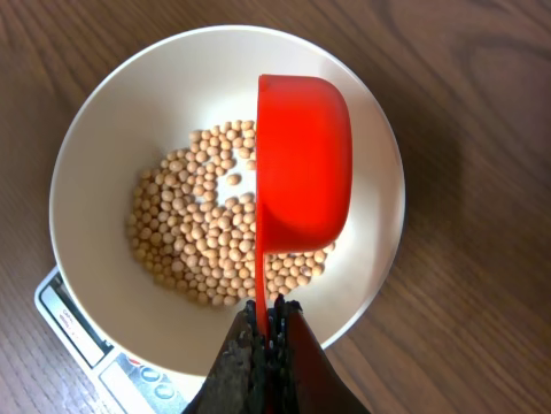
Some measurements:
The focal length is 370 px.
[request] Estimate how far from the lens pixel (286, 340) is. (in m) Leave out the unit.
[reply] 0.073
[request] Estimate how far from the lens pixel (455, 235) is. (in m) Leave out the unit.
[reply] 0.258
[request] Estimate how far from the lens pixel (323, 207) is. (in m) Leave out the unit.
[reply] 0.099
